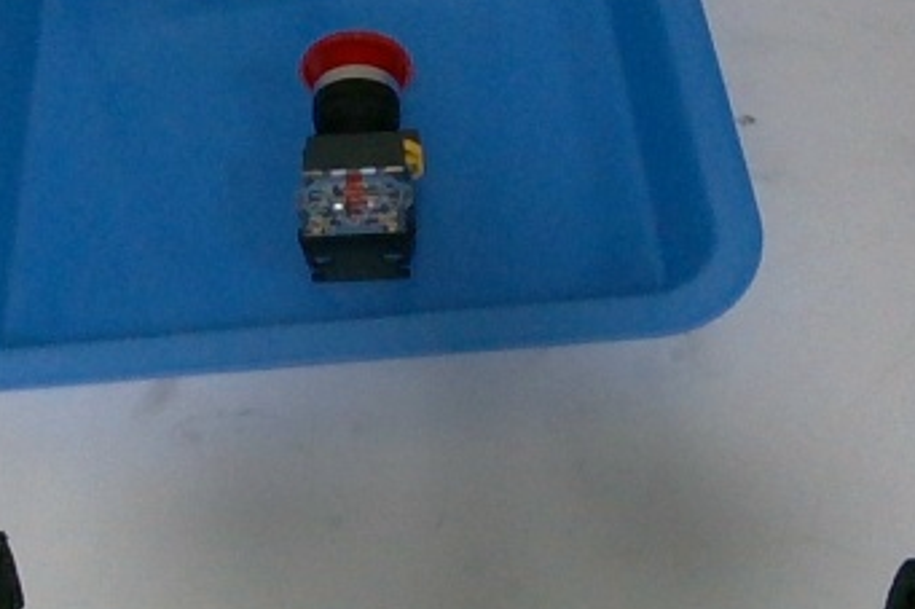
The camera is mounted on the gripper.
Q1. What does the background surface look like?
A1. Flat and whitish-grey

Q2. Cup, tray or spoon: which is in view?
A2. Tray

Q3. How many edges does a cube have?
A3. A cube has twelve edges.

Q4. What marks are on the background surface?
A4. Faint dark smudges and a small spot

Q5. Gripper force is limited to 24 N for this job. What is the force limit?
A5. 24 N

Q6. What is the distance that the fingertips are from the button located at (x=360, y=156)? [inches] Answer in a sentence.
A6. The gap is 9.7 inches.

